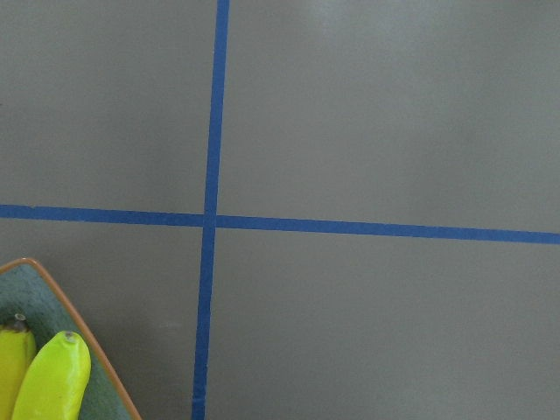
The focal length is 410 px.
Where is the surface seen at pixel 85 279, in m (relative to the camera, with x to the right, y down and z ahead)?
(-0.148, 0.052, 0.309)

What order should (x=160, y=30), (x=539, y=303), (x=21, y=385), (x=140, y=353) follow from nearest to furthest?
(x=21, y=385), (x=140, y=353), (x=160, y=30), (x=539, y=303)

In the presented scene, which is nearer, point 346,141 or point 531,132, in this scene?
point 346,141

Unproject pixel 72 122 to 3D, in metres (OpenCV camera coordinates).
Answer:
(-0.163, -0.070, 0.318)

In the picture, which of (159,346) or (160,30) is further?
(160,30)

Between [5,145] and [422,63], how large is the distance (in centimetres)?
35.0

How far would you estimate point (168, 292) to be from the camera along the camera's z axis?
0.32 meters

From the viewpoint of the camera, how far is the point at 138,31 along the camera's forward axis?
33.1 centimetres

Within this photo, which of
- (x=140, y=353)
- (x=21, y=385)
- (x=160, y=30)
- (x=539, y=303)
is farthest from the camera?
(x=539, y=303)

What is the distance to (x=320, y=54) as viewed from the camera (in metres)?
0.35

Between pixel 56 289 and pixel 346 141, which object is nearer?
pixel 56 289

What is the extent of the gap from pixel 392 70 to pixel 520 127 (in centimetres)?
12.9

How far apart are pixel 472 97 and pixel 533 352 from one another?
0.23 metres

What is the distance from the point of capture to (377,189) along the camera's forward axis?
346mm

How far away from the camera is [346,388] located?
0.33m

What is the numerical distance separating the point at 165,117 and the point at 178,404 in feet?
0.74

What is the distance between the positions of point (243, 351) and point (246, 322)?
0.073 ft

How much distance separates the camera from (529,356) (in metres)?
0.35

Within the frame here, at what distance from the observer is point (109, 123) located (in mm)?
322

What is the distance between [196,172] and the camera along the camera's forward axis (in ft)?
1.07

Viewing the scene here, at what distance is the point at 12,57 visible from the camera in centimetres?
31.7

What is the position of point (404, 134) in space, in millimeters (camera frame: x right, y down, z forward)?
(108, -67, 353)
